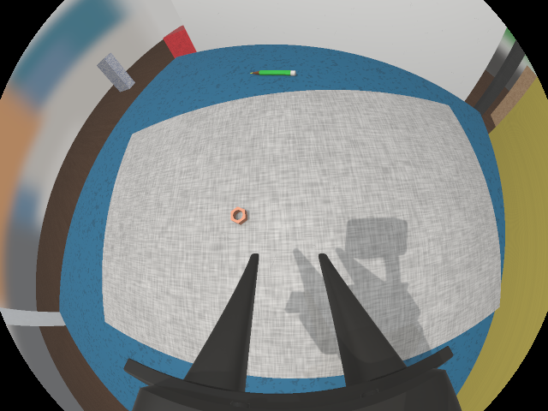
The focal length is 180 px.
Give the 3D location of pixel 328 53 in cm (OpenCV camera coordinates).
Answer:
(11.5, -32.3, 28.1)

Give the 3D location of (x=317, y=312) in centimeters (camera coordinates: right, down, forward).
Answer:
(4.2, 10.5, 15.5)

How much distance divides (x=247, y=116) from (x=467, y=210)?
1.141ft

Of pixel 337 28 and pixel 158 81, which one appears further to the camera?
pixel 158 81

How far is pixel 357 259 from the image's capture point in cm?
16.5

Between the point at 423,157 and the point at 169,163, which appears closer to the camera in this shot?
the point at 423,157

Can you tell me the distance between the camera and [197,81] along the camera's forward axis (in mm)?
307

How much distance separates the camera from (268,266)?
17.6 centimetres

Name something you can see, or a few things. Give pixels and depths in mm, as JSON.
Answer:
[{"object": "nut", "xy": [235, 212], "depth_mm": 195}, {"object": "pencil", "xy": [276, 73], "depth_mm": 263}]

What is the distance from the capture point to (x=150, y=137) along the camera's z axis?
0.893 ft

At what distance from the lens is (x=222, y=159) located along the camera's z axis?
224 millimetres

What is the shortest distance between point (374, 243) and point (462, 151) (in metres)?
0.245

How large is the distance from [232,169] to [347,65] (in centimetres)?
30.0

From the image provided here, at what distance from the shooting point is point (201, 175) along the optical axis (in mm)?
222

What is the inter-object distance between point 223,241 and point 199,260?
0.038 m

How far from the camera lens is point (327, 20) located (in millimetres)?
276

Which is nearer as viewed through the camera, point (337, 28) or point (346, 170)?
point (346, 170)

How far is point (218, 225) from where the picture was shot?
0.648ft
